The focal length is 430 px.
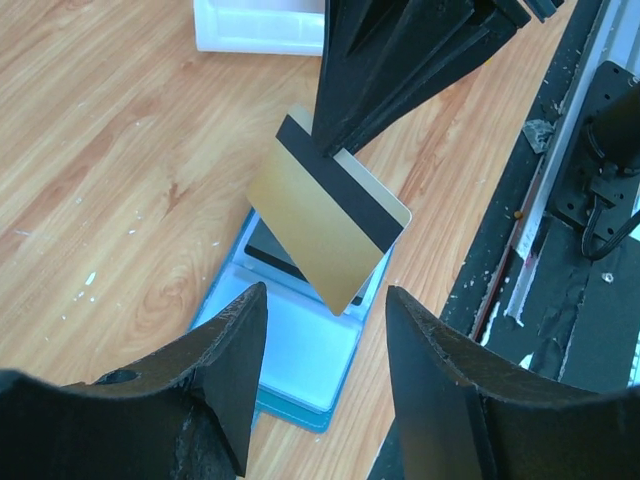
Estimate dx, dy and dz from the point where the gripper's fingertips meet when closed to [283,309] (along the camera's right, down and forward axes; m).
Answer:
(-0.026, 0.025, 0.128)

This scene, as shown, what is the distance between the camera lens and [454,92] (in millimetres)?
381

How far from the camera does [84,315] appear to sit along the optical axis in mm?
263

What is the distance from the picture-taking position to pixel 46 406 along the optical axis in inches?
1.45

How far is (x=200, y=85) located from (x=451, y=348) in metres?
0.304

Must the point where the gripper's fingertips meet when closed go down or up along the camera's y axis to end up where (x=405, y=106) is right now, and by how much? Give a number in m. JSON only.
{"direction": "up", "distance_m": 0.071}

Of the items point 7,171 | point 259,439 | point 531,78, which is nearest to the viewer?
point 259,439

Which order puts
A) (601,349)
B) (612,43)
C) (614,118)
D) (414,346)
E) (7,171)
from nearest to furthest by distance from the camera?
(414,346) → (7,171) → (601,349) → (614,118) → (612,43)

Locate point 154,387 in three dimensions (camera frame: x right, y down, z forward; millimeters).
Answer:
(-25, 22, 65)

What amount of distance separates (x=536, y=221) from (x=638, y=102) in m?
0.121

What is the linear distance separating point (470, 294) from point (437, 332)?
0.244 meters

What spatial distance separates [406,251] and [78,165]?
0.235 m

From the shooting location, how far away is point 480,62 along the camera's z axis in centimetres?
16.2

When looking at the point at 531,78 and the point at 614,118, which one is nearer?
the point at 614,118

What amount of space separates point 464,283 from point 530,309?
53 millimetres

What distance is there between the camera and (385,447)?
0.273 m

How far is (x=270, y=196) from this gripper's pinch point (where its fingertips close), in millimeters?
75

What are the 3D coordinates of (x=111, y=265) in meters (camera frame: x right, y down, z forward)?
(-0.132, 0.016, 0.276)

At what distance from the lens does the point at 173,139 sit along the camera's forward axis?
1.027ft

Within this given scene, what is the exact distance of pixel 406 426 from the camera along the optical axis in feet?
0.356

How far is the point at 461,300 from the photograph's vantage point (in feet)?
1.060

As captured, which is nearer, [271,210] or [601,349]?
[271,210]

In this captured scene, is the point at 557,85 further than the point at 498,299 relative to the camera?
Yes

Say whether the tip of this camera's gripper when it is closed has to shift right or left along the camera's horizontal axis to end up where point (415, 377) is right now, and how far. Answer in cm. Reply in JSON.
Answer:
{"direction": "right", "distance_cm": 1.9}

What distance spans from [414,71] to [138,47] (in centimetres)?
26.5

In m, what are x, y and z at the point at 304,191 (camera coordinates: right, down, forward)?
(-0.007, -0.021, 0.191)

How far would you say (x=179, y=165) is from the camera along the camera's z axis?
30.7 cm
